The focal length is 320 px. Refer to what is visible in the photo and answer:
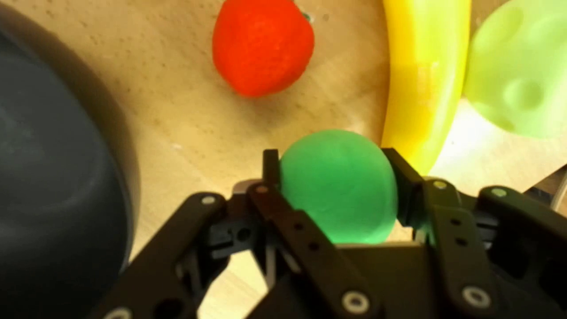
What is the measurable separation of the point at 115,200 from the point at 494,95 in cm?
20.7

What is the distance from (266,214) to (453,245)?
0.182 feet

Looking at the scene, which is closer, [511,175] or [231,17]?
[231,17]

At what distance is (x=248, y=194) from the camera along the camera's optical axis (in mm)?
125

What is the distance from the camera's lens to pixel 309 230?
93 mm

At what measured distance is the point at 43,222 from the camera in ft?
0.654

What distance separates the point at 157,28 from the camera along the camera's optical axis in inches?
6.57

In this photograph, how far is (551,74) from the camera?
0.131 metres

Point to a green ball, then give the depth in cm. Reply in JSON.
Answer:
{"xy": [339, 190], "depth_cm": 13.7}

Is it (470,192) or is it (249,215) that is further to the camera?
(470,192)

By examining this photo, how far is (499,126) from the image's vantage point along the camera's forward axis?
0.522ft

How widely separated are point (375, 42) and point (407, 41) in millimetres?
23

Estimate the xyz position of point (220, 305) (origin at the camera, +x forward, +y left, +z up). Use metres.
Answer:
(0.232, 0.047, -0.107)

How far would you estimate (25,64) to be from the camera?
168 mm

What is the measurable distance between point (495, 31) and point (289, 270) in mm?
140

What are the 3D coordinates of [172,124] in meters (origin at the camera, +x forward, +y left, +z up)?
(0.185, 0.065, 0.018)

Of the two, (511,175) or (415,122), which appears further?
(511,175)

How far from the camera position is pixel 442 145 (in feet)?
0.563
